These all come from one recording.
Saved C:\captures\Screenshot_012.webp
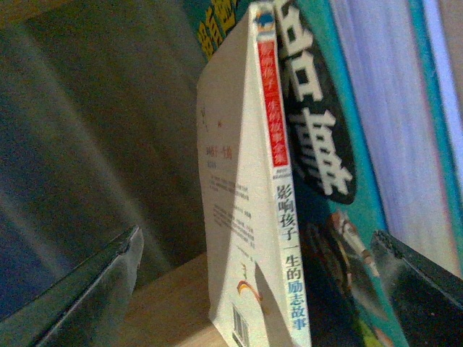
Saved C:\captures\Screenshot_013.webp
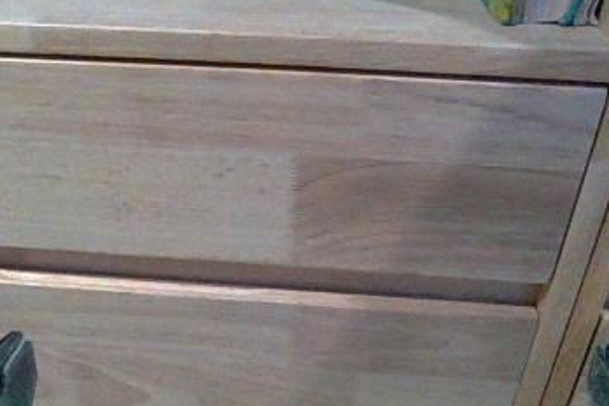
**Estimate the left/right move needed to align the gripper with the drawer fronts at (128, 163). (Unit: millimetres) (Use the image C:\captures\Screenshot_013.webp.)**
left by 80 mm

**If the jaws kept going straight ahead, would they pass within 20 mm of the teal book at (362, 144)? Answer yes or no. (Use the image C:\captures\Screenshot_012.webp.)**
no

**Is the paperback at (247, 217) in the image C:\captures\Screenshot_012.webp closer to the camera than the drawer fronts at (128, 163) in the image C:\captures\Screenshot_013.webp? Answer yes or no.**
yes

